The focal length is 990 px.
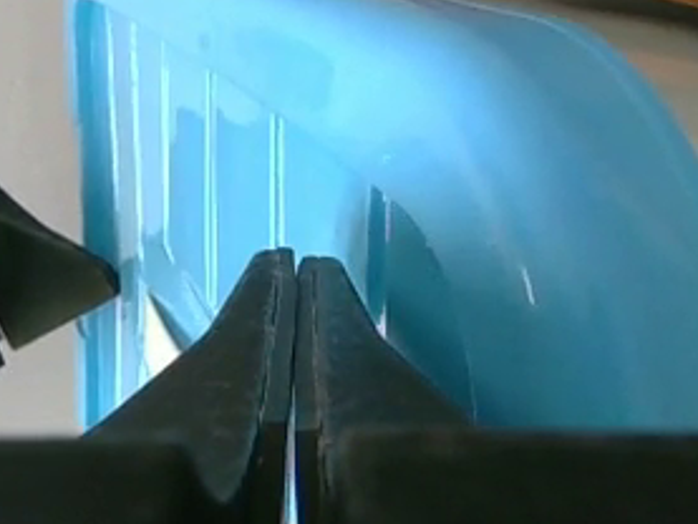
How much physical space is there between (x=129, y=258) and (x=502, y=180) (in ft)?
0.816

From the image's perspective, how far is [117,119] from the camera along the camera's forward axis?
0.321 meters

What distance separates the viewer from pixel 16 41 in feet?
2.526

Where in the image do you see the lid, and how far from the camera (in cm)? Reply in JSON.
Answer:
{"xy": [578, 195], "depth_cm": 10.0}

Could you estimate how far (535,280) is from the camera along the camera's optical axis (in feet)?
0.329

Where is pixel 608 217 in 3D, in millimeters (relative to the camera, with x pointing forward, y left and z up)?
(99, -26, 5)

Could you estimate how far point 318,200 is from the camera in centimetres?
15.9

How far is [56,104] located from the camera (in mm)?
804

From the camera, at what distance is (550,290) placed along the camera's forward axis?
99 mm

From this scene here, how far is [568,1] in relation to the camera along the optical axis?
38.9 cm

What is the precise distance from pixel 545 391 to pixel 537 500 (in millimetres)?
69

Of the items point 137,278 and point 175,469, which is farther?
point 137,278

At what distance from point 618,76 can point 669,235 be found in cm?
2.1

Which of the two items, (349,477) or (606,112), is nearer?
(349,477)

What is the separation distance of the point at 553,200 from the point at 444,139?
0.016 metres

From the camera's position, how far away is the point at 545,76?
0.108m

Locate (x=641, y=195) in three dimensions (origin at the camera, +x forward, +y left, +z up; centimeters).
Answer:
(10.1, -3.0, 0.7)

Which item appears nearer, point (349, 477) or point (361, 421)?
point (349, 477)
